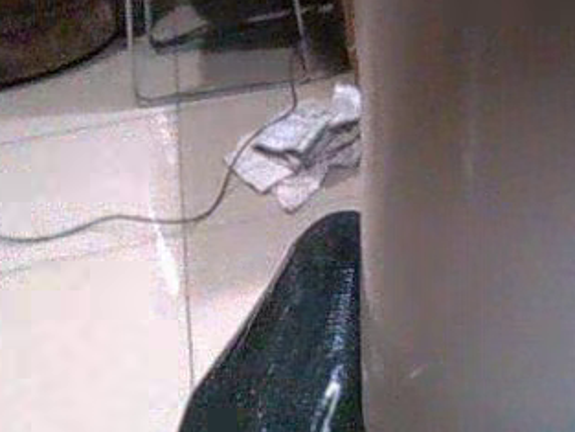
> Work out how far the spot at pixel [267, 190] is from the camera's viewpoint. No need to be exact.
Estimated at 1.5m.
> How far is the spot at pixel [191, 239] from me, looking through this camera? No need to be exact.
That's 1.4m.
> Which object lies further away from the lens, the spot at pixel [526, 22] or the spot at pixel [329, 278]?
The spot at pixel [329, 278] is farther.
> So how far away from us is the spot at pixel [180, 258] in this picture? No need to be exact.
The spot at pixel [180, 258] sits about 1.3m away.
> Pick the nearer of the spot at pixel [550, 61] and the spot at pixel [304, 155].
It's the spot at pixel [550, 61].
